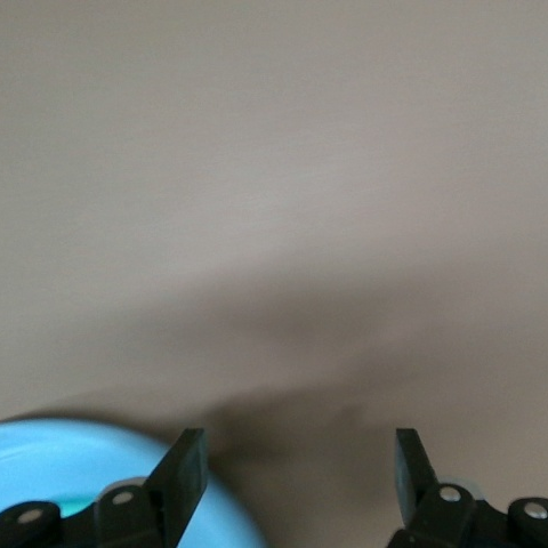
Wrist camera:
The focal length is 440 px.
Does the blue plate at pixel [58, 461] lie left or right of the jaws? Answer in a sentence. For the blue plate, it's left.
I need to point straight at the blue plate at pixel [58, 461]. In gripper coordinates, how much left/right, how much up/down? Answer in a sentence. It's 4.3 inches left and 0.9 inches down in the gripper's frame.
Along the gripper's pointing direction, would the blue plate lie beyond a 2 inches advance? no
